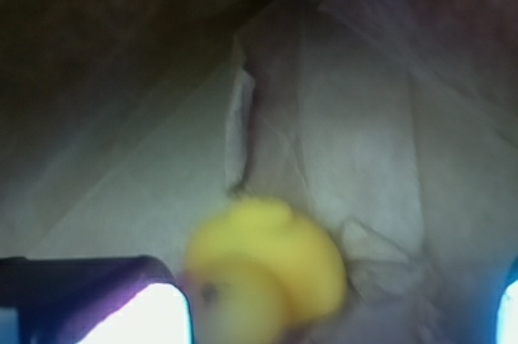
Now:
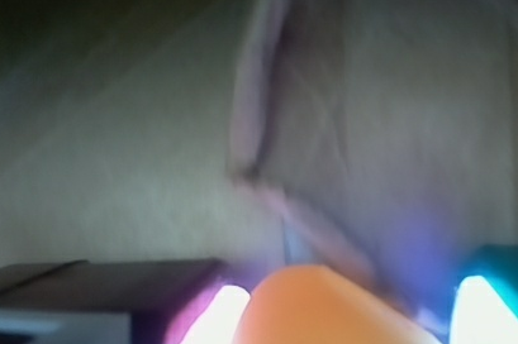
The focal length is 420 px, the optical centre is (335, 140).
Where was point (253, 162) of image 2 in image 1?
[240, 181]
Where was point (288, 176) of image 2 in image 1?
[266, 188]
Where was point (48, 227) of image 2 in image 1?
[110, 235]
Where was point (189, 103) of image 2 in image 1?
[198, 145]
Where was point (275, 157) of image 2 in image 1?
[257, 176]
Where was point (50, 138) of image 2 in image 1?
[107, 176]
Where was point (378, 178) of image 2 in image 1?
[326, 185]
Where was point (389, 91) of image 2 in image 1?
[330, 126]
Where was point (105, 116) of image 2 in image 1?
[143, 159]
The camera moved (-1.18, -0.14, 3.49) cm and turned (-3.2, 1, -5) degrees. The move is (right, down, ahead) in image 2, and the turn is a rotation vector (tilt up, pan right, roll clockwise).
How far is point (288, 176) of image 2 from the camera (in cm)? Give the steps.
Same point in image 1: (266, 188)
Lens distortion: small
Corrected for the turn = (266, 188) rotated by (3.2, -1, 5) degrees = (256, 158)
Parallax in x = 256 - 288 = -32 px
Pixels from centre = 256 - 335 = -79 px
Depth = (focal length × move right - pixels from centre × move ahead) / parallax = (420 × (-1.18) - (-79) × 3.49) / (-32) = (-495.6 - (-275.71)) / (-32) = -219.89 / (-32) = 6.9 cm
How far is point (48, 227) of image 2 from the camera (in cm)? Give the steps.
Same point in image 1: (110, 235)
Lens distortion: too large to triangulate
Depth by eye ≈ 6.5 cm
